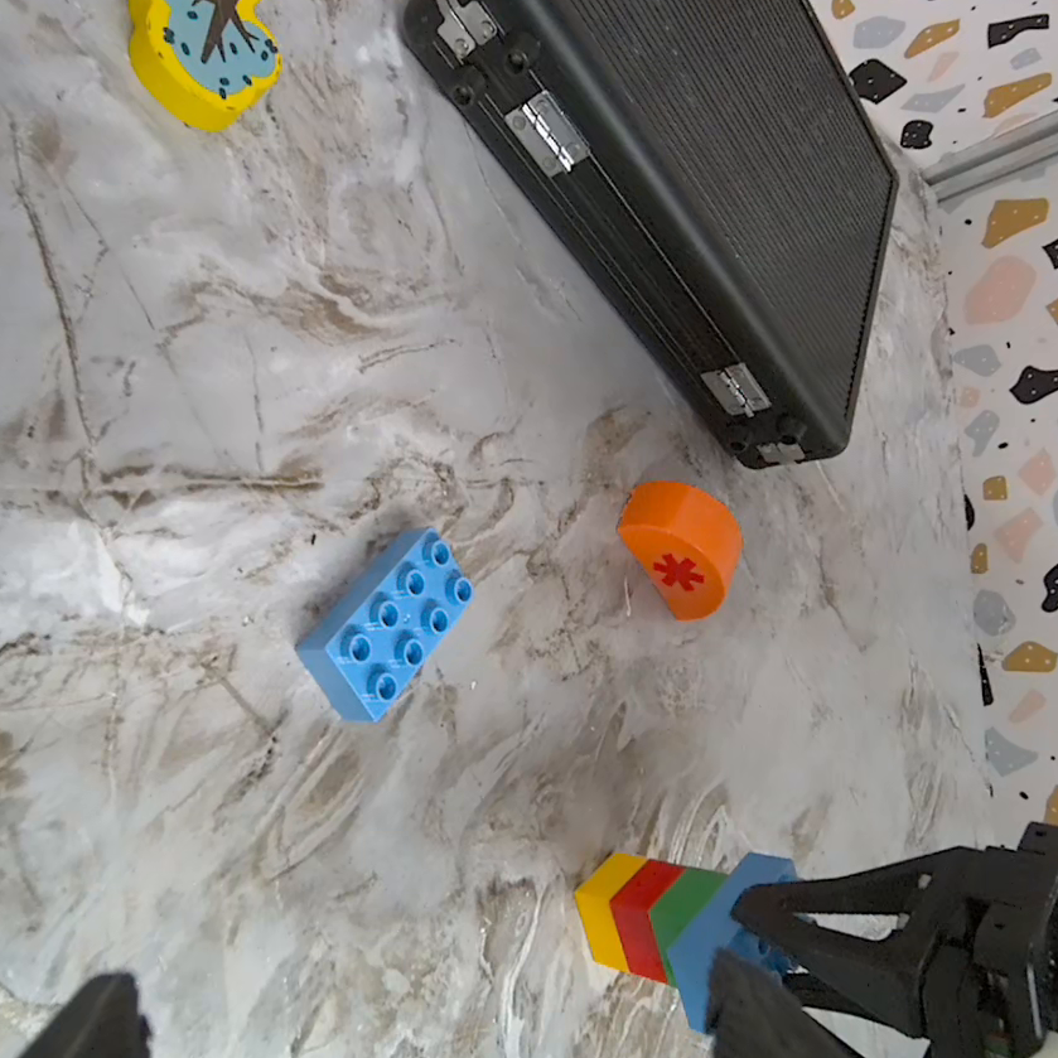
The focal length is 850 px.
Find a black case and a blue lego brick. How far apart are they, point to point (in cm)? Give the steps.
Black case: at (608, 22), depth ≈ 34.4 cm
Blue lego brick: at (397, 610), depth ≈ 29.0 cm
Gap in the image plane ≈ 23.4 cm
Depth gap = 34.4 - 29.0 = 5.4 cm
Straight-line distance = √(gap in the image plane² + depth gap²) = √(23.4² + 5.4²) = 24.0 cm
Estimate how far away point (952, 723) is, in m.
0.661
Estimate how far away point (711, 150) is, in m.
0.389
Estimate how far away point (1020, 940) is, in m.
0.222
